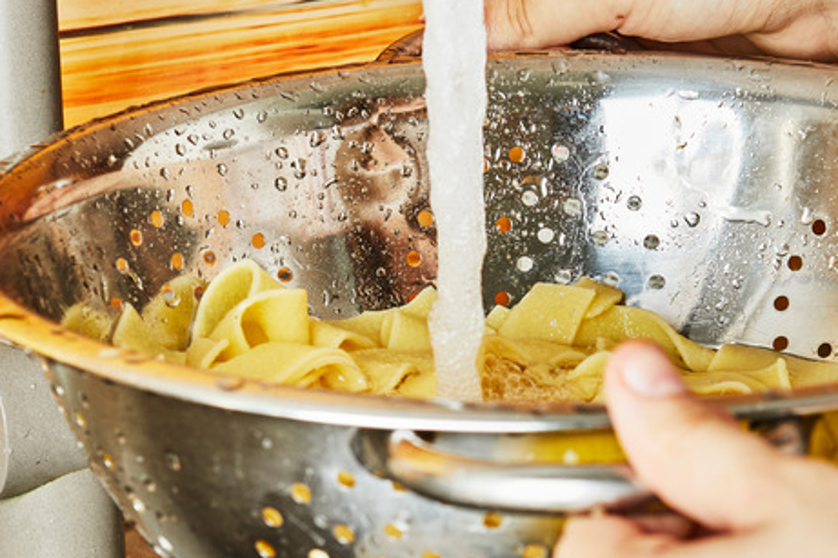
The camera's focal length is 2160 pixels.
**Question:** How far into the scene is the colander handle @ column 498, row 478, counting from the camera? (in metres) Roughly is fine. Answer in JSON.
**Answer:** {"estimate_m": 0.44}

